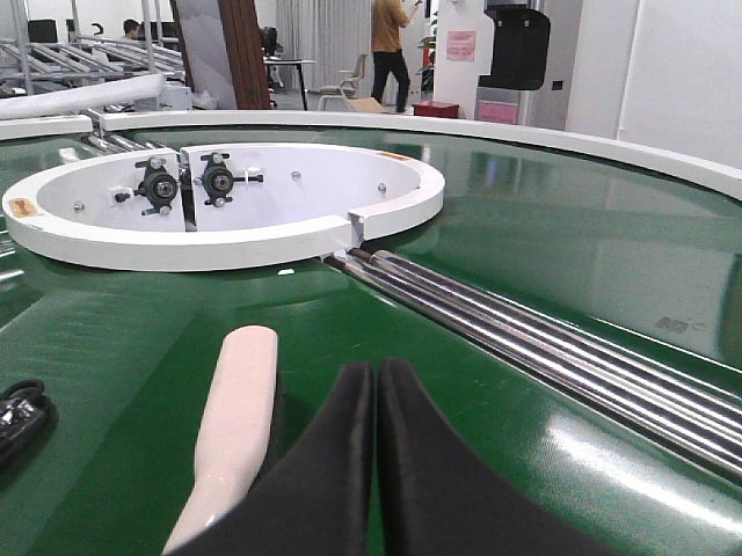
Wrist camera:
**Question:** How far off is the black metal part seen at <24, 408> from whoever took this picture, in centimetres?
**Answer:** around 37 centimeters

